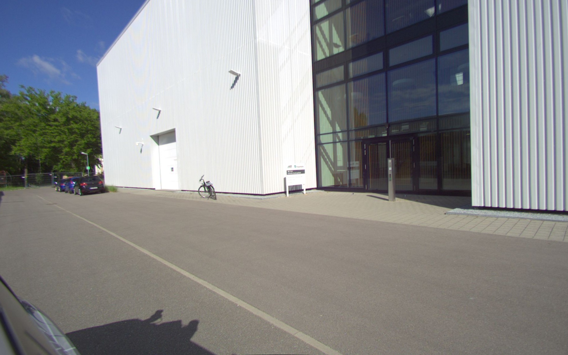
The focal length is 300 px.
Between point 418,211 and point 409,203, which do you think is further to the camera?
point 409,203

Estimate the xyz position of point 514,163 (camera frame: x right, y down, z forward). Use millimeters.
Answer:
(5543, -301, 6956)

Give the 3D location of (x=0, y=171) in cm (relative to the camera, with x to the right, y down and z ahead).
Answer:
(-4825, -78, 5104)

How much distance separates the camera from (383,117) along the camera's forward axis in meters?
13.4

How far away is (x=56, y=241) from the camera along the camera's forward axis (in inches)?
271

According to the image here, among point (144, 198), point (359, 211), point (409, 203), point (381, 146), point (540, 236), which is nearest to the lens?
point (540, 236)

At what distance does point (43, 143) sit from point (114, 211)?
44.0 metres

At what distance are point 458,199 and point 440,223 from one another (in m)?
4.33

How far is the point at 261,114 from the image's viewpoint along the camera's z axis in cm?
1375

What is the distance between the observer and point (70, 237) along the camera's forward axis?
285 inches

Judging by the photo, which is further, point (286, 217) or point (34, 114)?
point (34, 114)

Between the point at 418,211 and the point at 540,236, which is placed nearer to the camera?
the point at 540,236

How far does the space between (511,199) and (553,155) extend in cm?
122

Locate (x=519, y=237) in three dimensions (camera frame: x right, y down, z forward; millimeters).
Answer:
(4149, 1025, 5113)

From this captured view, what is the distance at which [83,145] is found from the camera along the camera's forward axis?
48.0 meters

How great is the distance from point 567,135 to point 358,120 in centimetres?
852

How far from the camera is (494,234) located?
5.32 m

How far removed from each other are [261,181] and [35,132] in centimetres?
5651

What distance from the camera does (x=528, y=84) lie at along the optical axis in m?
6.68

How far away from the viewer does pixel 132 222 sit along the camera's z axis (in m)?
9.23

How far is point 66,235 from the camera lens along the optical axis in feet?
25.1

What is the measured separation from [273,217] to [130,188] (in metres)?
24.6

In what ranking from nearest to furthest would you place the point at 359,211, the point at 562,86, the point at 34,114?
1. the point at 562,86
2. the point at 359,211
3. the point at 34,114
